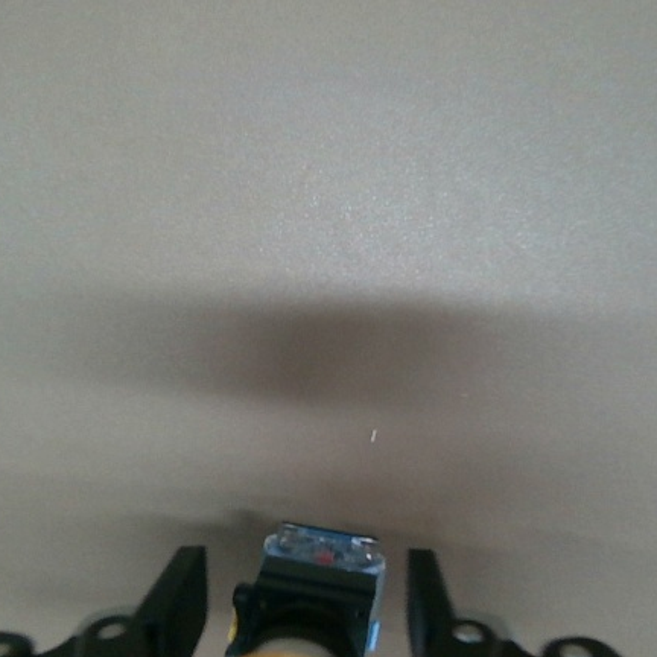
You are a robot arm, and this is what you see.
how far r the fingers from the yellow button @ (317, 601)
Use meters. The yellow button @ (317, 601) is 0.014 m away.
